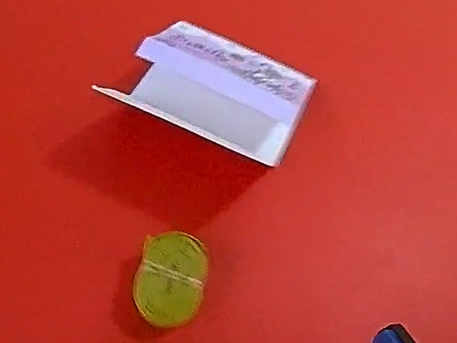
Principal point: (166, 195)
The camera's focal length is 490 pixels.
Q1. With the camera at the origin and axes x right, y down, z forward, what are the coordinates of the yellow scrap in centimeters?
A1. [-0.1, 2.4, 14.7]

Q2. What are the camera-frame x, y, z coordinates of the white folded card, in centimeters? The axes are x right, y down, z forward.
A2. [1.7, -4.2, 18.7]

